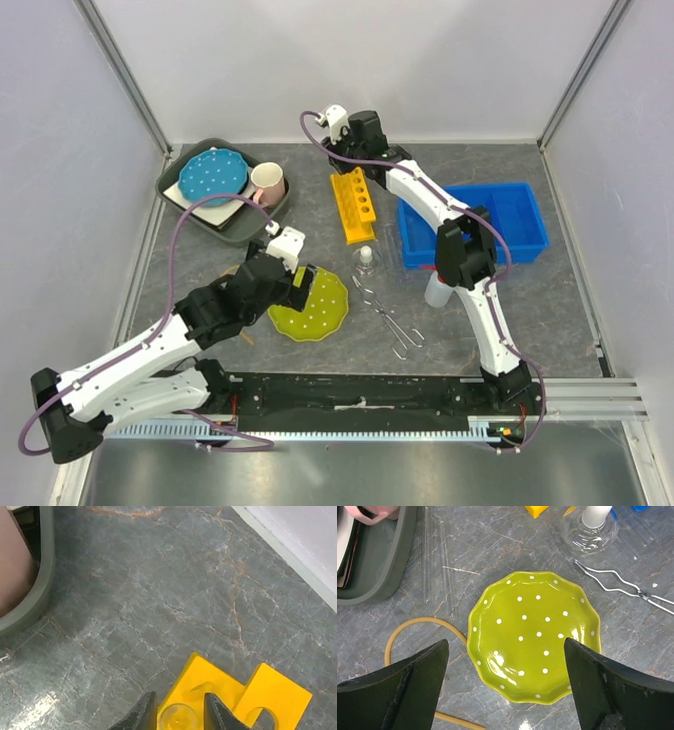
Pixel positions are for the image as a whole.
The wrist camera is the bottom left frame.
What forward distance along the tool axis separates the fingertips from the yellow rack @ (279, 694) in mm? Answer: Approx. 34 millimetres.
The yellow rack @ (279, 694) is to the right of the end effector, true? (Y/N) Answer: Y.
